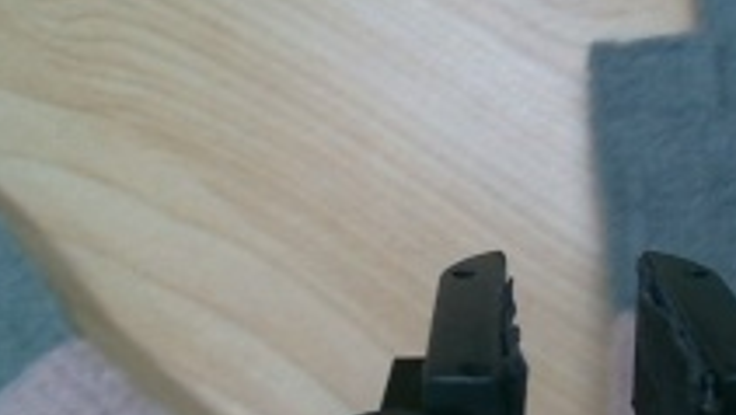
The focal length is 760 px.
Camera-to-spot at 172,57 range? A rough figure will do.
about 211 millimeters
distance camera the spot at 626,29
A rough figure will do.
about 179 millimeters
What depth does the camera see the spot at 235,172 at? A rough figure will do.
about 194 millimeters
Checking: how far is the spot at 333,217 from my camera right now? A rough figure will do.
about 183 millimeters
